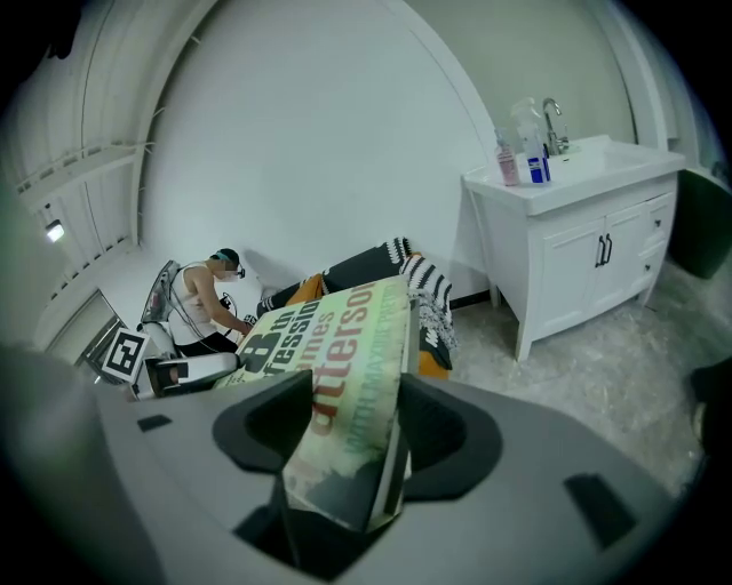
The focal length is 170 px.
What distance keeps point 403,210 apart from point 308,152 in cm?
57.6

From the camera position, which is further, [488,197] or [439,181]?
[439,181]

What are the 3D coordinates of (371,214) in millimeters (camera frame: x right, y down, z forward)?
(64, -422, 869)

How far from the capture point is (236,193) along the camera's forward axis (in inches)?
36.57

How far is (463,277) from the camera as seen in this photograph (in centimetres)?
97.6

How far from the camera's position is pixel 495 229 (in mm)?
595

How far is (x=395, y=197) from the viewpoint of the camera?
2.581ft

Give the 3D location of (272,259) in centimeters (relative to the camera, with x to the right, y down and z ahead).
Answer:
(-65.6, -25.5, 122.3)

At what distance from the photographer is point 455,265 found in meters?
0.942

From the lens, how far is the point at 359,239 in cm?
97.6

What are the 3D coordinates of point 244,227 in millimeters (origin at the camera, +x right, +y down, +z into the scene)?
(-846, -483, 1092)

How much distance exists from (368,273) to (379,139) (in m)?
0.691

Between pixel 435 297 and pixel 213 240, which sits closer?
pixel 435 297

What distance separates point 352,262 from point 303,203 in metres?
0.450

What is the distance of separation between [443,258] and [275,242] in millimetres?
1104

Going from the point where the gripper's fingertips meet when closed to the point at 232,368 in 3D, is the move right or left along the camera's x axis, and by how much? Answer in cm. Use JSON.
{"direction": "left", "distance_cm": 14.0}

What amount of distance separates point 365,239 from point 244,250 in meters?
0.997

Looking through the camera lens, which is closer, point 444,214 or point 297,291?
point 444,214

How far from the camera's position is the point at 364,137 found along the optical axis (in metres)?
0.634

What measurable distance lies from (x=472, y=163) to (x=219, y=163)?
1.506 m

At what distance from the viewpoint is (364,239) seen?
3.180 feet

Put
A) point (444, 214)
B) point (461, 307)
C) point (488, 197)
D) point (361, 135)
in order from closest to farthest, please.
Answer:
point (488, 197) → point (361, 135) → point (444, 214) → point (461, 307)

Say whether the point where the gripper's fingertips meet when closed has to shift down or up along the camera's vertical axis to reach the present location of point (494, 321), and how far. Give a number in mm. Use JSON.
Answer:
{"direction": "down", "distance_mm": 122}

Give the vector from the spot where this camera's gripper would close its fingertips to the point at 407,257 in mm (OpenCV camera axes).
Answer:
(263, -242, 775)

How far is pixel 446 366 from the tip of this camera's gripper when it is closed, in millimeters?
527

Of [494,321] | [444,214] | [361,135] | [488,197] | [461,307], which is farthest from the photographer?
[461,307]

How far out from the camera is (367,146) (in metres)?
0.659
